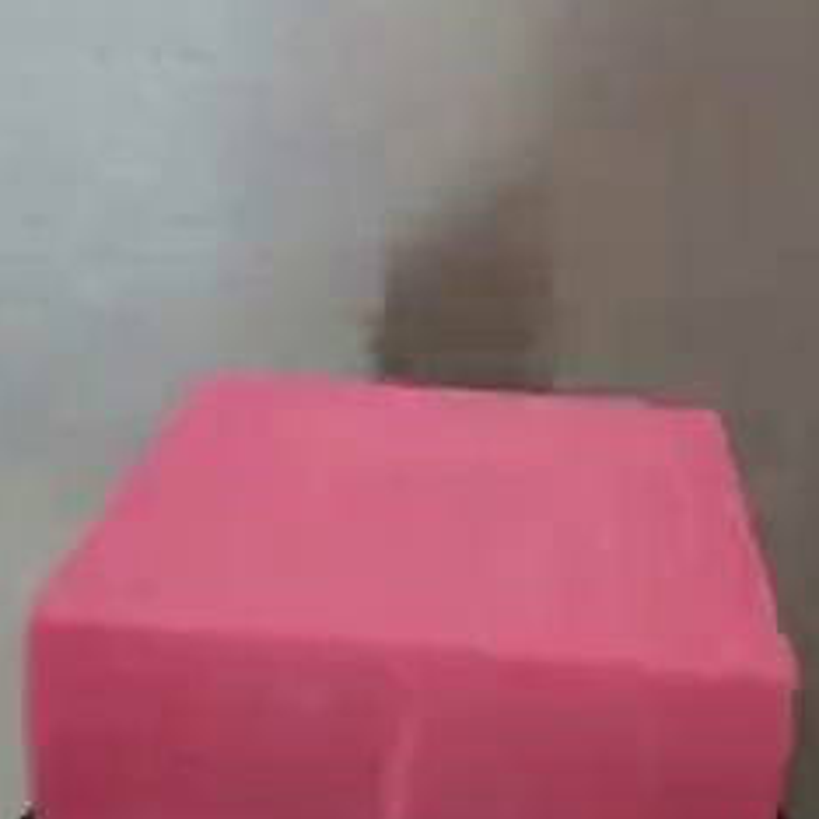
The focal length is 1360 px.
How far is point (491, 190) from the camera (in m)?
0.188
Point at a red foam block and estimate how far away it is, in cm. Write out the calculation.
Position in the image: (414, 673)
Opposite edges: (33, 757), (785, 757)
Size in pixels = 785 - 33 = 752 px
Actual size ≈ 5.7 cm
Distance from the camera = focal length · actual size / size in pixels = 1360 · 5.7 / 752 = 10.3 cm
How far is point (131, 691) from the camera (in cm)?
10.1
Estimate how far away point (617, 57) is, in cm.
18.0
